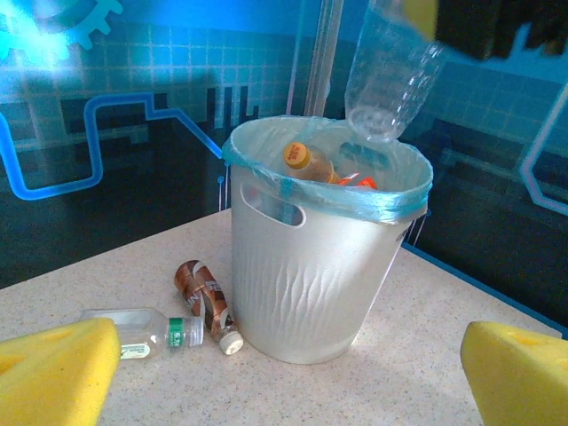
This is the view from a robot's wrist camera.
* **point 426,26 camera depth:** 21.8 cm
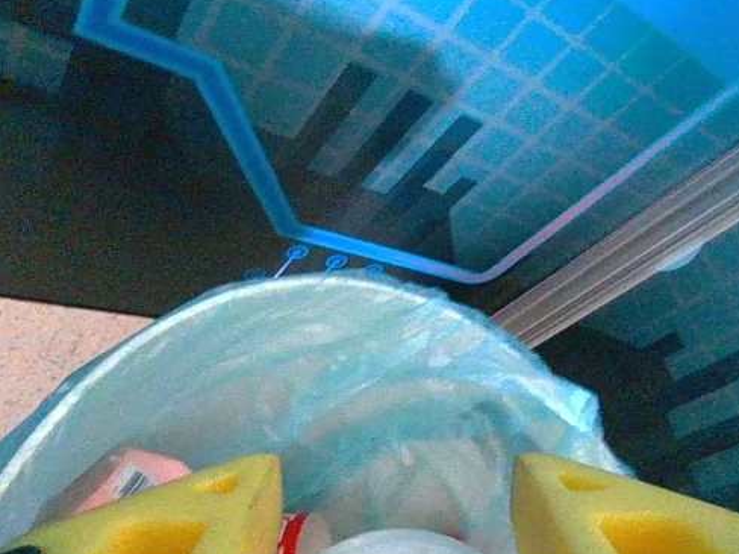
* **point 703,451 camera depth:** 46.1 cm
